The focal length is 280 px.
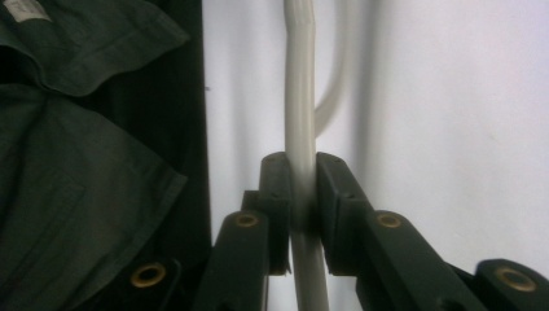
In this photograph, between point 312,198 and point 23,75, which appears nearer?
point 312,198

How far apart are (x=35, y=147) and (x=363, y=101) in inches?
10.20

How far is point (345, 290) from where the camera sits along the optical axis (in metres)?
0.175

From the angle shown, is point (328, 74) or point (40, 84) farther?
point (40, 84)

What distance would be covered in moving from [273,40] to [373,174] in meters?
0.121

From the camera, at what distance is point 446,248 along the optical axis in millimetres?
180

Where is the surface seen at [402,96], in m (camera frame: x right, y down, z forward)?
(0.091, -0.042, 0.200)

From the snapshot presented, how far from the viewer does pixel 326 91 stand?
20.2 cm

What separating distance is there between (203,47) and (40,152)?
0.158 metres

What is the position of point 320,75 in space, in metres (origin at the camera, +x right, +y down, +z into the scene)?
(0.034, -0.058, 0.204)

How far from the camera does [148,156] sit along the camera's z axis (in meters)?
0.256

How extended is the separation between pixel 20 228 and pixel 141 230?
85mm

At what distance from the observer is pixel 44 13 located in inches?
10.47

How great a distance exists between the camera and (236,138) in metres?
0.197

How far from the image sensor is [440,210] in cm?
18.4

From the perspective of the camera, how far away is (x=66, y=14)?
27.5 centimetres

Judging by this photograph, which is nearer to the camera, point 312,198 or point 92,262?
point 312,198
